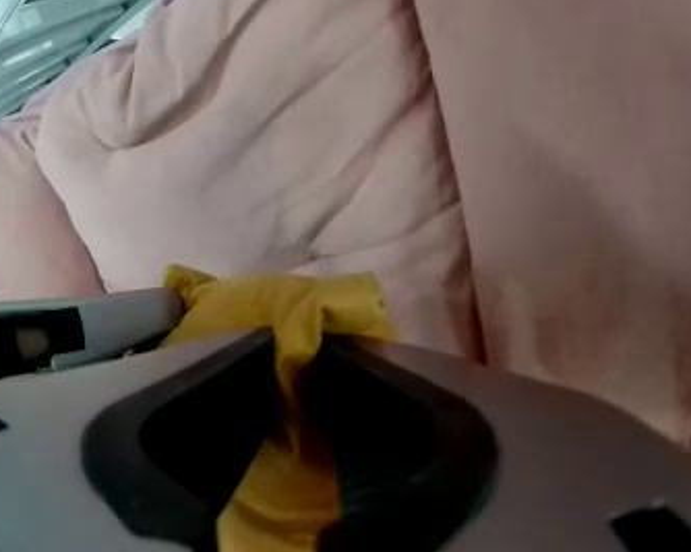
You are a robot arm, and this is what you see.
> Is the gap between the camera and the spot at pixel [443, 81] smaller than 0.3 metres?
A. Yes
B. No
A
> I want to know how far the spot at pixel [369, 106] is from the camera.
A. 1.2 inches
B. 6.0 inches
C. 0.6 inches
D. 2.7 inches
B
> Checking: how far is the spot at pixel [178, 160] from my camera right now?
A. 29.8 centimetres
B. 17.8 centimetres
B
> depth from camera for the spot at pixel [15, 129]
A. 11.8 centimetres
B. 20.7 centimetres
B
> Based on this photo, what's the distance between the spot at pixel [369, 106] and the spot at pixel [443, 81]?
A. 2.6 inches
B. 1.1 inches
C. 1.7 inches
C
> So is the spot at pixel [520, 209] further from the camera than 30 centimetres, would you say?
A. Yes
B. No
B
